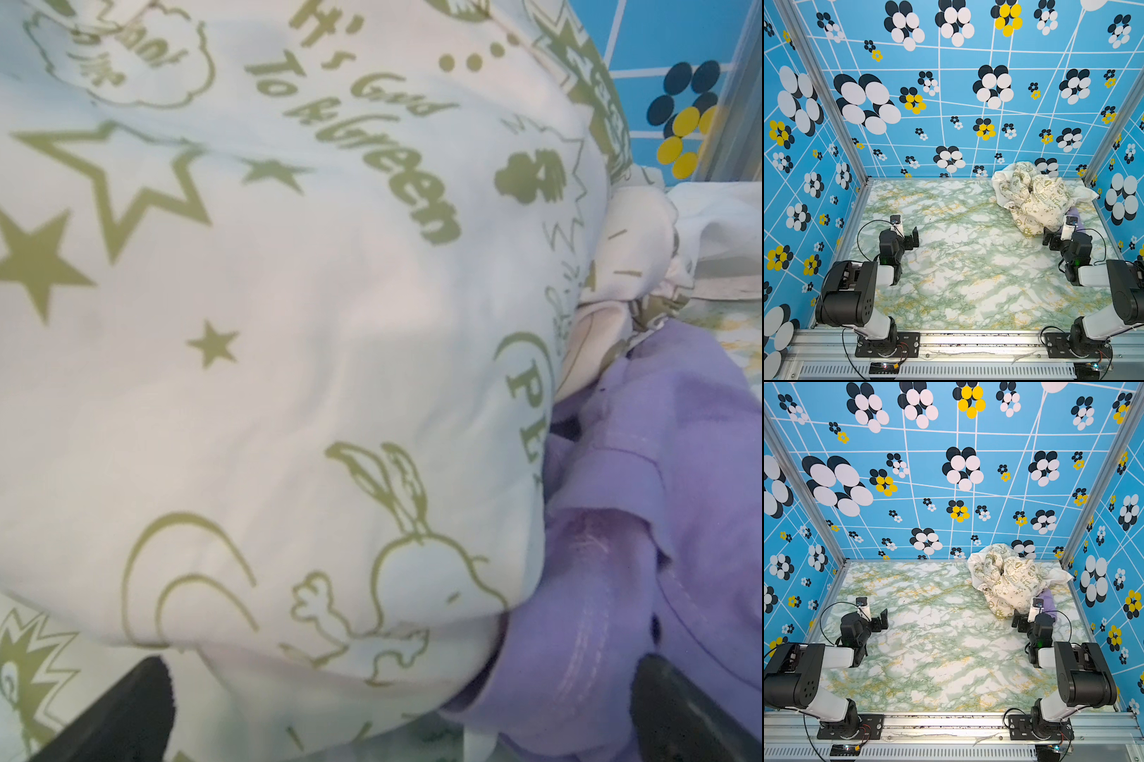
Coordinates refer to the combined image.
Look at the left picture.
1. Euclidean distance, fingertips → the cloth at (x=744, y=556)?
About 10.3cm.
